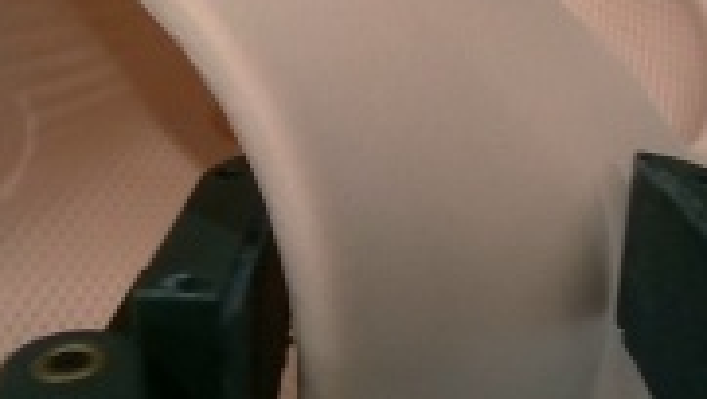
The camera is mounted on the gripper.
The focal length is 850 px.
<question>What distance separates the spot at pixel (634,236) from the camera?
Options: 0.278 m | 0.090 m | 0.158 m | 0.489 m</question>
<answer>0.090 m</answer>
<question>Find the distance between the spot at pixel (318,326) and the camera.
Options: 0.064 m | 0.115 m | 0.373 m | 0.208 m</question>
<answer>0.064 m</answer>
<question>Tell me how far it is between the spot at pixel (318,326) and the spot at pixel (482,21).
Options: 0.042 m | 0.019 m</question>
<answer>0.042 m</answer>
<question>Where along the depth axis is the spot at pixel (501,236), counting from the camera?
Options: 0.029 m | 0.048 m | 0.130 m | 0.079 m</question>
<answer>0.079 m</answer>
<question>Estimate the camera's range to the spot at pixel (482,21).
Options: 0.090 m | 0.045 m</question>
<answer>0.090 m</answer>
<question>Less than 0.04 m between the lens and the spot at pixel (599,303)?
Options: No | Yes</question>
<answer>No</answer>
